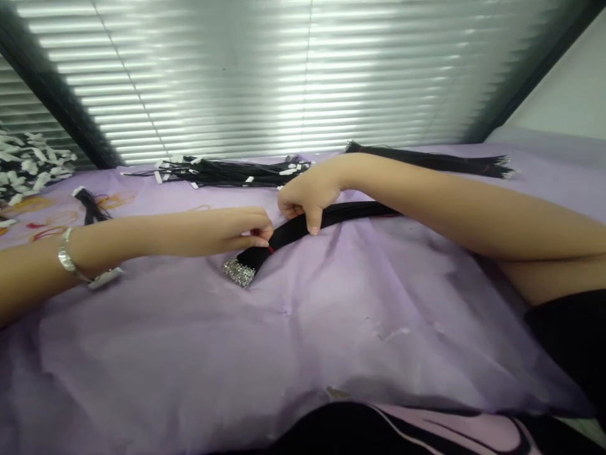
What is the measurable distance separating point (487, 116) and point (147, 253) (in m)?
0.89

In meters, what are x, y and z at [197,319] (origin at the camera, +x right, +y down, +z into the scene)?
(-0.088, 0.102, 0.154)

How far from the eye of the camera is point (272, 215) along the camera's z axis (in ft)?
0.99

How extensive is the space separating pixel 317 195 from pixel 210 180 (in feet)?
0.92

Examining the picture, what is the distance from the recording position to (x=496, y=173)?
0.44 metres

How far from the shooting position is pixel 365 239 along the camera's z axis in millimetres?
249

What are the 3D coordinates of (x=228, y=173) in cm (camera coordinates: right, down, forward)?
(-16.0, -15.3, 40.2)

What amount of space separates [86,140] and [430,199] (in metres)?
0.71

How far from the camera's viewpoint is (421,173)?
0.19 metres

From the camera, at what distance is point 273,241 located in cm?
22.8

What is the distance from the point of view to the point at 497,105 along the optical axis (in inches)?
23.85

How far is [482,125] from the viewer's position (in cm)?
64.6

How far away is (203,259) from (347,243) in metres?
0.17

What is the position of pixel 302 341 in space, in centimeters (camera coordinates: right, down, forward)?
(-0.2, 11.5, 15.4)

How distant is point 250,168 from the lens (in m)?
0.42

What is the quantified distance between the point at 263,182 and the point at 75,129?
1.552 feet

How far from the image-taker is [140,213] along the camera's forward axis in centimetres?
28.1
